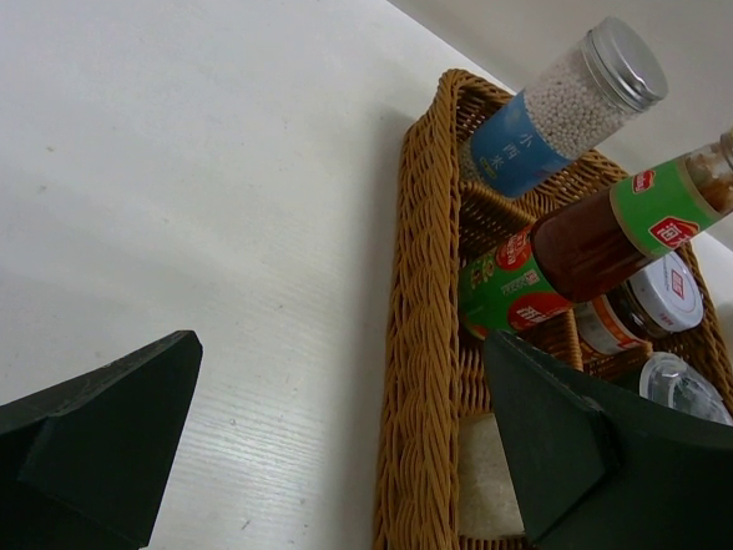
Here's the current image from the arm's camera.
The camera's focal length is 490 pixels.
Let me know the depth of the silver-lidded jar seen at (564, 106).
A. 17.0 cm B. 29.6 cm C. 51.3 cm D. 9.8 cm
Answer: B.
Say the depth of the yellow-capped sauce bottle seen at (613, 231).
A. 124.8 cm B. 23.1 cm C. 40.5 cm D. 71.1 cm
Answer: B.
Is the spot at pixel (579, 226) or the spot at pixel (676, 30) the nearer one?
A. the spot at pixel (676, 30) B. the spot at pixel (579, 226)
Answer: B.
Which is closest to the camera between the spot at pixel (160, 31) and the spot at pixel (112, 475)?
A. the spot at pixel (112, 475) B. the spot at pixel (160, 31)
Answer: A.
